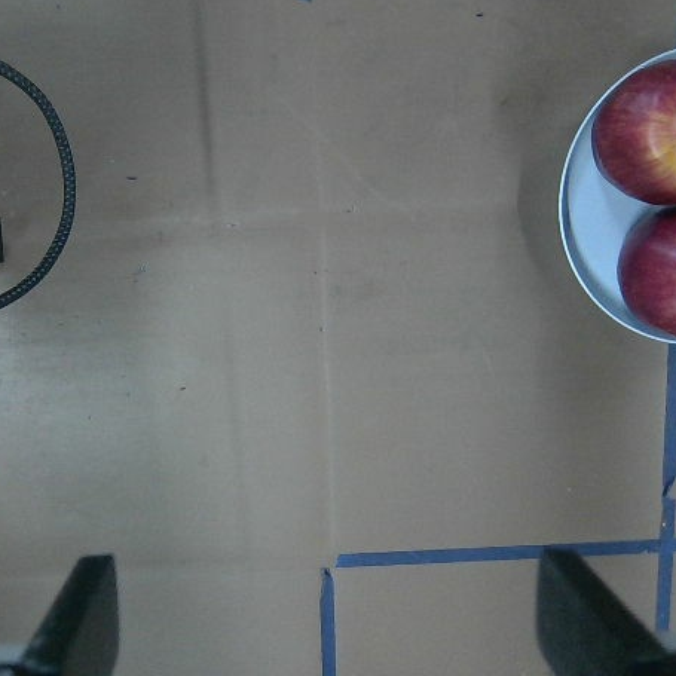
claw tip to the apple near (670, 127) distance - 13.0 in
